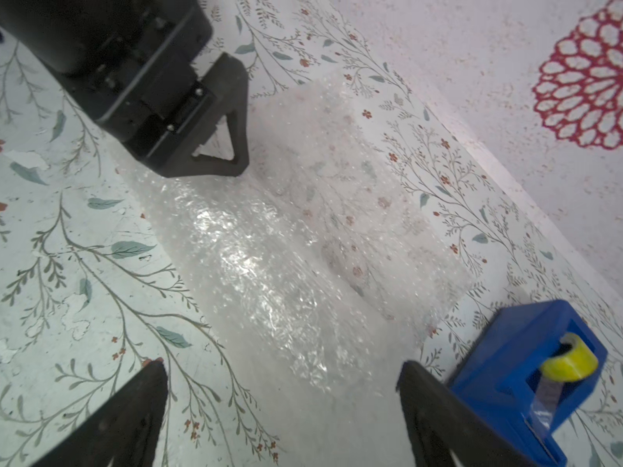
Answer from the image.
### Tell me the sideways distance I'd have to cover to line up with the yellow tape roll at (571,367). (in centimeters)
For the yellow tape roll at (571,367): 24.2 centimetres right.

### How far off is the yellow tape roll at (571,367) from whoever took this picture? (in centimeters)
Around 22.0 centimetres.

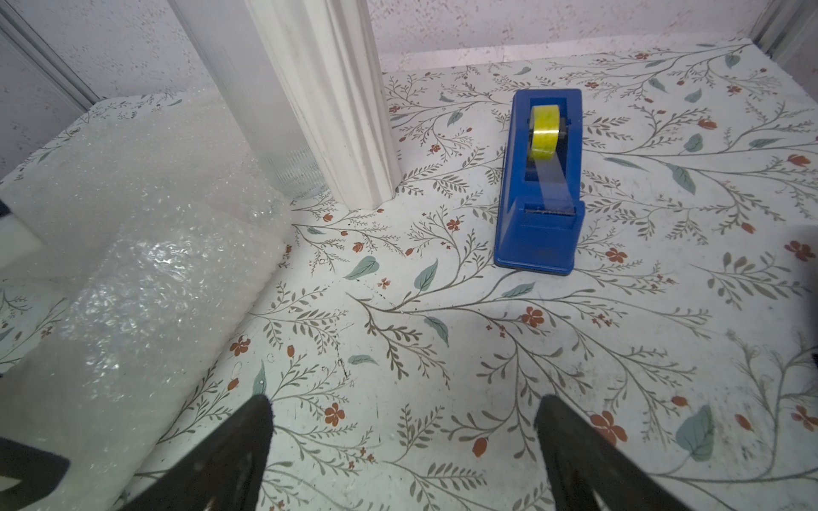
### Tell me the sideways distance I'd have to cover to line up with the bubble wrap at (92,396). (in centimeters)
For the bubble wrap at (92,396): 19.9 centimetres left.

### How far off is the blue tape dispenser at (541,211) from whoever took this picture? (in centimeters)
Around 19.5 centimetres.

